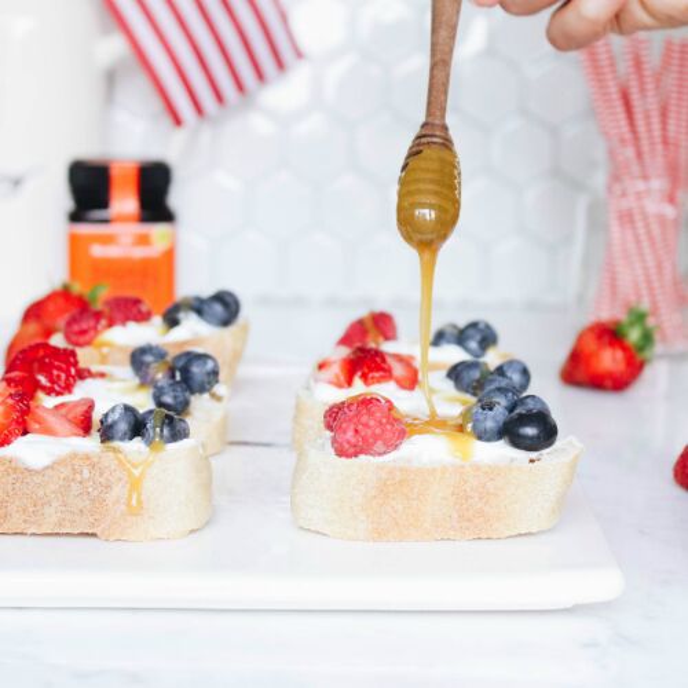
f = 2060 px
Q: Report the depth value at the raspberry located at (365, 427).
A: Looks like 69.0 cm.
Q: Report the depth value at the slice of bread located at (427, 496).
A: Looks like 68.5 cm.
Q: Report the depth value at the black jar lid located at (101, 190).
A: Looks like 97.3 cm.
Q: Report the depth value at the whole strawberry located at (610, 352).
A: Looks like 92.9 cm.
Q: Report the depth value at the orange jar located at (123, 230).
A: Looks like 98.1 cm.
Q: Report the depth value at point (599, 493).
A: Looks like 76.3 cm.
